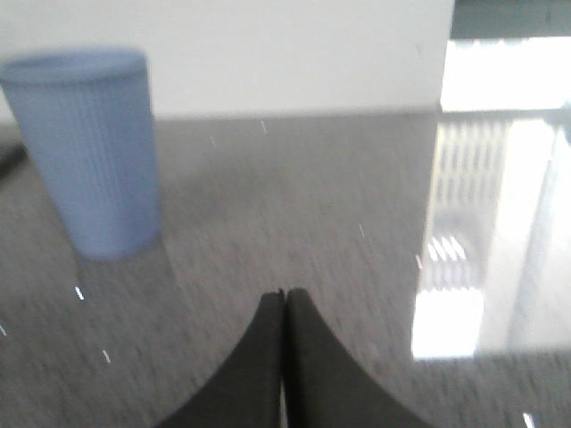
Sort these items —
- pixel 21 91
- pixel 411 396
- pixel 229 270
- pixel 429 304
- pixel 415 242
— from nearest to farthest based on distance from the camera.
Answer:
pixel 411 396 → pixel 21 91 → pixel 429 304 → pixel 229 270 → pixel 415 242

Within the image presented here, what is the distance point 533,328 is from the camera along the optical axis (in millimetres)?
242

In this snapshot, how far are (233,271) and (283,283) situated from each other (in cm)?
3.3

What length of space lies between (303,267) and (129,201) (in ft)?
0.38

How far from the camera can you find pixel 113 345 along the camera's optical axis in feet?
0.72

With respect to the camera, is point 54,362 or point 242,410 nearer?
point 242,410

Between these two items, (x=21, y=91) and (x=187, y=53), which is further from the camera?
(x=187, y=53)

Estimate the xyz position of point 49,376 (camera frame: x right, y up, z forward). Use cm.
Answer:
(-10.6, -7.8, 20.1)

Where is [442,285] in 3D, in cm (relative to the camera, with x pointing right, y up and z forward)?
(9.9, -5.1, 27.4)

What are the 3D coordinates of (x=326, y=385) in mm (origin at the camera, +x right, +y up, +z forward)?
(7, -29, 71)

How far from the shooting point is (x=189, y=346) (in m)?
0.22

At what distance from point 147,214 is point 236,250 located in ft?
0.21

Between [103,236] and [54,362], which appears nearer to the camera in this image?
[54,362]

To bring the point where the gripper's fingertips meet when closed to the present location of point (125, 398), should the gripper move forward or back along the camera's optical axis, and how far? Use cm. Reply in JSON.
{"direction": "forward", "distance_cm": 7.6}

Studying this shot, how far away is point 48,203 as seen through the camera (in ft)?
1.14

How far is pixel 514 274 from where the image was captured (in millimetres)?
289

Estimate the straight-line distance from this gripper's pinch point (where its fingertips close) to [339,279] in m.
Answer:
0.16

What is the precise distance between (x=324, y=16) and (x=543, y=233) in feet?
1.05

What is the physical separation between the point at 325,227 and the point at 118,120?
0.17 meters

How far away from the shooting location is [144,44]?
1.634 feet

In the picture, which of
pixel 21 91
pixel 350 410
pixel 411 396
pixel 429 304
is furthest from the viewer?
pixel 429 304

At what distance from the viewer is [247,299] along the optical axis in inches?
10.05

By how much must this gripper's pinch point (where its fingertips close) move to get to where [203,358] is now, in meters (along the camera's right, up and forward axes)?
(-0.041, -0.043, 0.098)

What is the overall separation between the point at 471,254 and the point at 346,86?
29.4 cm

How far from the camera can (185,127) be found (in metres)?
0.52

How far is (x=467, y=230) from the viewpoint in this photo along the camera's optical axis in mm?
336

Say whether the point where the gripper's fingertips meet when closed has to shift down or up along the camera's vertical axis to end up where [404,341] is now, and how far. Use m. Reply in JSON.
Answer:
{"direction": "down", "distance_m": 0.040}
